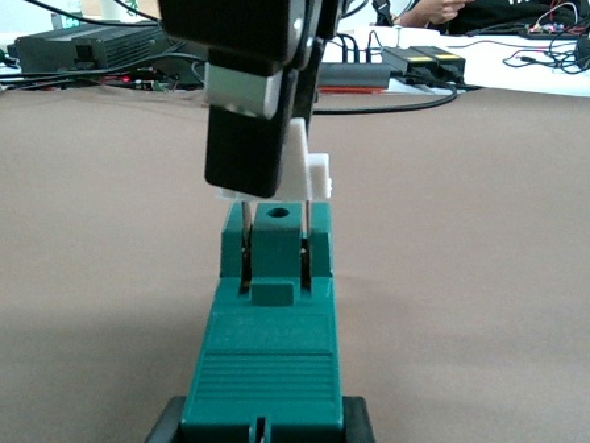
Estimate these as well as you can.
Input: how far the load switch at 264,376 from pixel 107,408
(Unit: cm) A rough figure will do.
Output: approximately 7 cm
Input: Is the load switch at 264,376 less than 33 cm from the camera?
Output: yes
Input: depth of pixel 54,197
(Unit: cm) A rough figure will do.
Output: approximately 34 cm
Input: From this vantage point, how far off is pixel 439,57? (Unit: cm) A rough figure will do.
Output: approximately 71 cm
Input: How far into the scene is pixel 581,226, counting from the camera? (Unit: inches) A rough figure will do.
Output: approximately 12 in
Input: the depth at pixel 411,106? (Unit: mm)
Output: approximately 542 mm
